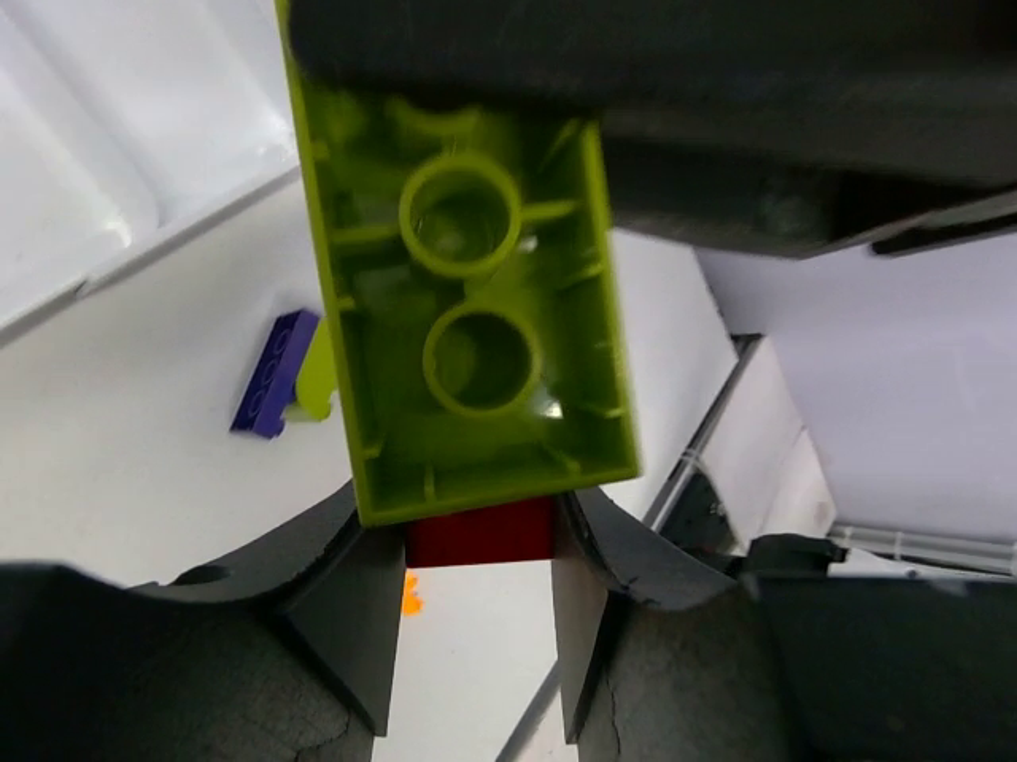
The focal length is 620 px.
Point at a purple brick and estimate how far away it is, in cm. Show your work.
Pixel: (270, 392)
Edges: (254, 434), (305, 310)
Size in pixels = sqrt((305 - 254)**2 + (434 - 310)**2) = 134 px
Actual size ~ 6.2 cm
Depth = focal length * actual size / size in pixels = 620 * 6.2 / 134 = 28.7 cm
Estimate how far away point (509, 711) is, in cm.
40.8
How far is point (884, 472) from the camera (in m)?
0.691
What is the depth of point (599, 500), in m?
0.109
